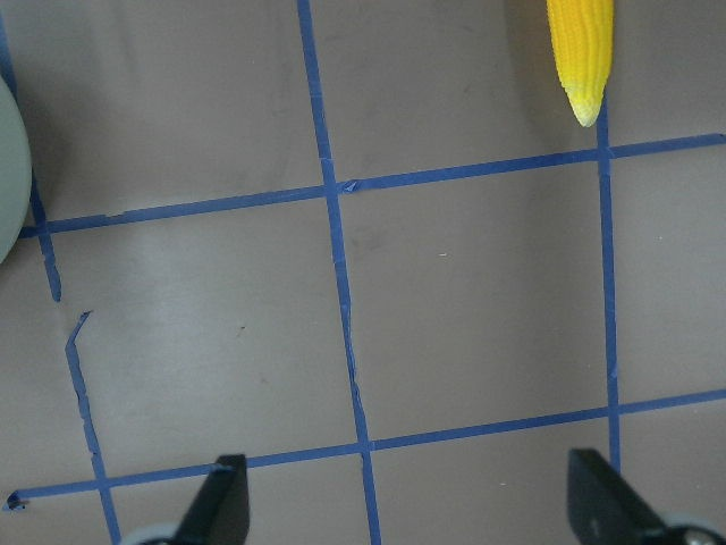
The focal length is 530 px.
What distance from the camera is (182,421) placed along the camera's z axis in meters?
0.481

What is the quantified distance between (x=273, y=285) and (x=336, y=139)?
136mm

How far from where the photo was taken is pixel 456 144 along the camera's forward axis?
1.460ft

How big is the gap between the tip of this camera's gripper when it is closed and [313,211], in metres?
0.315

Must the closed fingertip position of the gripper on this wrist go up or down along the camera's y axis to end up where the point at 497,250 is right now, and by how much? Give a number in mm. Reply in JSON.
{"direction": "up", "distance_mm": 79}

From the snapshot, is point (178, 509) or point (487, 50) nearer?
point (487, 50)

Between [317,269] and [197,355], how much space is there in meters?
0.132

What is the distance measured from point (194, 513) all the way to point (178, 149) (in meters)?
0.373

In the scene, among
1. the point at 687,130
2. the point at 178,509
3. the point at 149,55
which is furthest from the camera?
the point at 178,509

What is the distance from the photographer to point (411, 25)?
0.424 m

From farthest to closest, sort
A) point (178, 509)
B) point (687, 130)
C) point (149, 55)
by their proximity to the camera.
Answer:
1. point (178, 509)
2. point (687, 130)
3. point (149, 55)

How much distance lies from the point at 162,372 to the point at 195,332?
0.161 feet

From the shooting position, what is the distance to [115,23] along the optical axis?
0.413 m

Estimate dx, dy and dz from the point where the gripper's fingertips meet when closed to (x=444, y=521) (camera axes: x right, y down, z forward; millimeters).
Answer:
(66, 185, 355)

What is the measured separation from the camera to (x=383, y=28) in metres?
0.424

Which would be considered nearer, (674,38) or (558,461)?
(674,38)

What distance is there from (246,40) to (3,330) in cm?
32.5

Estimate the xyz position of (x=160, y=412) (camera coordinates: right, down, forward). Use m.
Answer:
(-0.185, 0.126, 0.478)

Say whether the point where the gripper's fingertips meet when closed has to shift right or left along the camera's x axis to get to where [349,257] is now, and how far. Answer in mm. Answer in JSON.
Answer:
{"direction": "left", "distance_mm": 25}

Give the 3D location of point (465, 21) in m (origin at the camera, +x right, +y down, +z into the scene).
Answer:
(0.082, -0.205, 0.426)

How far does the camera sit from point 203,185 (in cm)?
44.1

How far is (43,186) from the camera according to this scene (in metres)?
0.434

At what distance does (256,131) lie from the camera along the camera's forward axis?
0.434 metres

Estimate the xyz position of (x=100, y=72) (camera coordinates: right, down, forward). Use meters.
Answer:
(-0.211, -0.161, 0.419)

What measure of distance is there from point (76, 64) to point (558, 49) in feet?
1.252

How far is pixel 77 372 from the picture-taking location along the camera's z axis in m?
0.466
